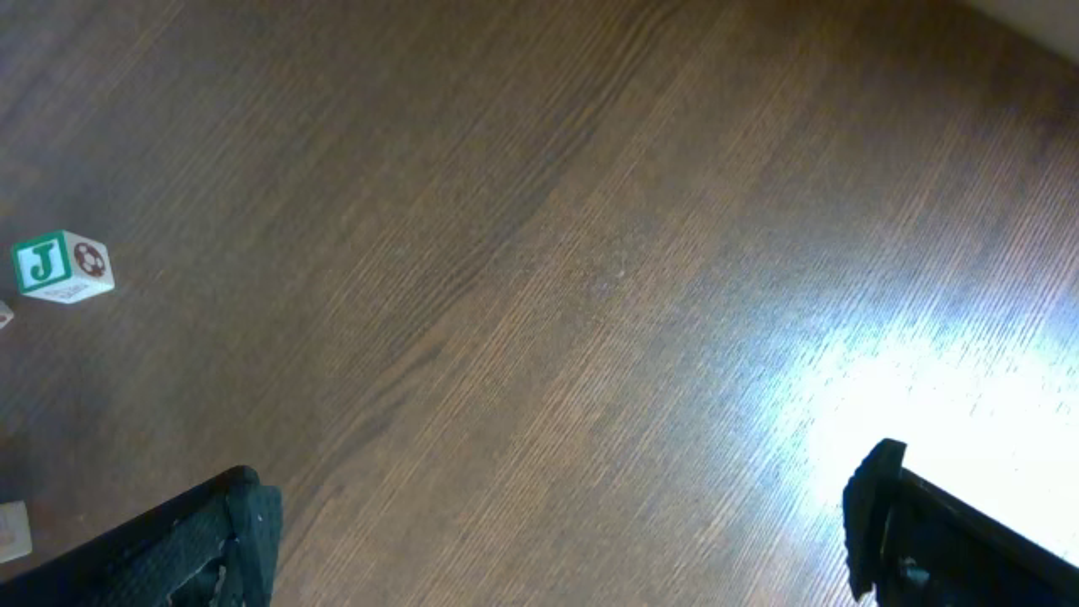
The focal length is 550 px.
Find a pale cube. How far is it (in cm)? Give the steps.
Location: (61, 262)
Edge pixels: (57, 231), (69, 303)
Size in the image = √((69 - 57)² + (303 - 231)²) = 73 px
Real size ≈ 4.3 cm
Depth = focal length · real size / size in the image = 550 · 4.3 / 73 = 32.4 cm
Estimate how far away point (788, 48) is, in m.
0.351
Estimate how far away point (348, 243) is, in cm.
33.4
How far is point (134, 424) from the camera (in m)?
0.318
